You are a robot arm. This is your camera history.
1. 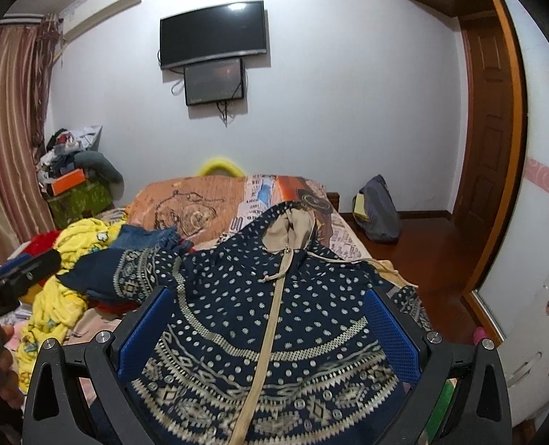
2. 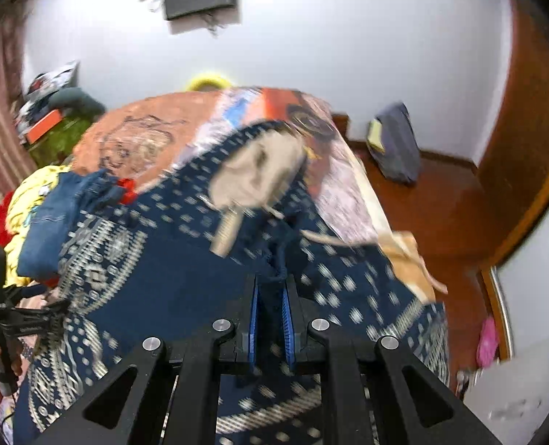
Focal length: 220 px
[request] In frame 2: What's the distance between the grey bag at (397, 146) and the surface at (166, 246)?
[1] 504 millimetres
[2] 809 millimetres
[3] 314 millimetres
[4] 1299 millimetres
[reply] [4]
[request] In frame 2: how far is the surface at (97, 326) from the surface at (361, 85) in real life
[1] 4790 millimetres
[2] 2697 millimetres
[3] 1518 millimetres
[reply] [3]
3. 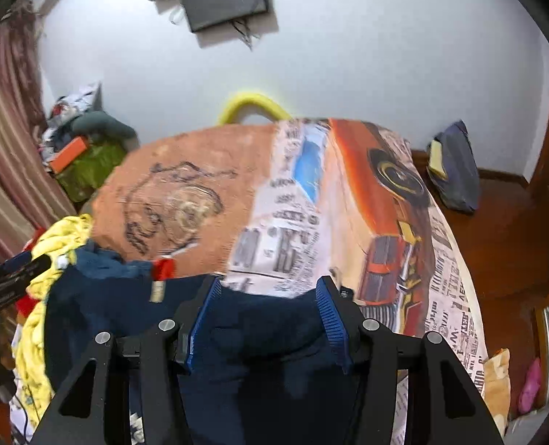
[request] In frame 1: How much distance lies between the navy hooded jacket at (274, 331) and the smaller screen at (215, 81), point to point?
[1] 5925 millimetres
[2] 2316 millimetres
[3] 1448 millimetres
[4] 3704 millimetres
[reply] [3]
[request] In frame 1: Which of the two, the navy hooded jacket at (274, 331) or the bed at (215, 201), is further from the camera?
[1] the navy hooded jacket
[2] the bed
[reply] [2]
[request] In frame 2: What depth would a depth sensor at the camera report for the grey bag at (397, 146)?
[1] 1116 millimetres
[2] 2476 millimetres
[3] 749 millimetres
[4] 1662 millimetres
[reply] [1]
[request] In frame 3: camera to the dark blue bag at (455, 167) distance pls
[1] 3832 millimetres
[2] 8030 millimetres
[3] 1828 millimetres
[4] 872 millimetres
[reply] [4]
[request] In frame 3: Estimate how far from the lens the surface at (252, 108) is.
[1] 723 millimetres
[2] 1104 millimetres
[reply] [2]
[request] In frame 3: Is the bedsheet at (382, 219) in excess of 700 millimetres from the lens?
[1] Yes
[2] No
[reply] [2]
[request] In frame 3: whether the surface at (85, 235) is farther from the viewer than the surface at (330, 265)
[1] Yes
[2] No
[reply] [1]
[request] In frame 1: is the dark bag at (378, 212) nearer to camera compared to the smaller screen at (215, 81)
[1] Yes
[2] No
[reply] [2]
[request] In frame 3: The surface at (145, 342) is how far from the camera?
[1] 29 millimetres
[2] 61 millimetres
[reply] [2]
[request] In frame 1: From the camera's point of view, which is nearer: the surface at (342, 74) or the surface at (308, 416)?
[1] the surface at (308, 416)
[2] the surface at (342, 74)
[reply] [1]
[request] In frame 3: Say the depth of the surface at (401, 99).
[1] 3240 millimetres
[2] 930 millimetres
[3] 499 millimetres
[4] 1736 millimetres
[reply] [2]
